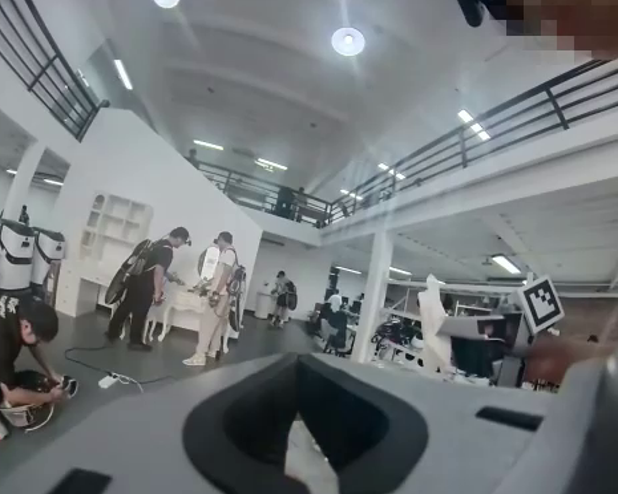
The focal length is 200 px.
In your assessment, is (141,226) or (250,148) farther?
(250,148)

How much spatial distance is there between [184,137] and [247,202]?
4.24 m

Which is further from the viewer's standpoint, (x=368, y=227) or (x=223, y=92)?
(x=223, y=92)

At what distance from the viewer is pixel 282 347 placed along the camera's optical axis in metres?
3.57

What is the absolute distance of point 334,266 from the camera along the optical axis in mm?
5803

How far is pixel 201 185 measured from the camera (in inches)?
120.41

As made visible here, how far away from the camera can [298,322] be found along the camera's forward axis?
17.723 feet

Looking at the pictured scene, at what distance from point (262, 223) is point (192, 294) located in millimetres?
2610

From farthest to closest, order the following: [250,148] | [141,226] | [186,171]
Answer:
[250,148], [186,171], [141,226]

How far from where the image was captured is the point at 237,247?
10.681 feet

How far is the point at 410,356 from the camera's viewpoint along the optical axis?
267.9 cm

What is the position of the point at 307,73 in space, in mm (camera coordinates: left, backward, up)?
(-18, -3912, 4091)

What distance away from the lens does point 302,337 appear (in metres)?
4.50

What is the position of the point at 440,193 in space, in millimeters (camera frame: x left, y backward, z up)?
(-1651, -2255, 687)

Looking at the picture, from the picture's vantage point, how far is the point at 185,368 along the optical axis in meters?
1.83

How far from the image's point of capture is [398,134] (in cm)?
500.5

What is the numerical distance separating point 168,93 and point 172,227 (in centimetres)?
481.3

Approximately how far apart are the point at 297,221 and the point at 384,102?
3793 mm

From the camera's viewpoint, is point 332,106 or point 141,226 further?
point 332,106

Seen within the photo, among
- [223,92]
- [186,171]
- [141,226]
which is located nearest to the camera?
[141,226]

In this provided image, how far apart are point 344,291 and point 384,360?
114.30 inches

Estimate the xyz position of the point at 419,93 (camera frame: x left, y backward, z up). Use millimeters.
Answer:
(-2601, -3767, 3606)

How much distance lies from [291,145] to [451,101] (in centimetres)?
471.2
